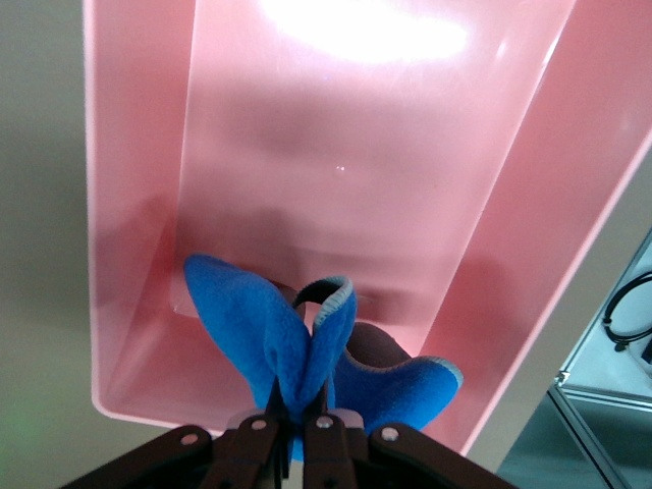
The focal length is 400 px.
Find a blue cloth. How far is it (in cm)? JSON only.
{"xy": [374, 379], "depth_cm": 17.8}
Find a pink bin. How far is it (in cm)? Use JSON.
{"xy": [440, 152], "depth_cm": 27.0}
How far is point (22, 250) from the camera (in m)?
0.306
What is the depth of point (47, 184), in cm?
28.3
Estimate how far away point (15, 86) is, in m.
0.254
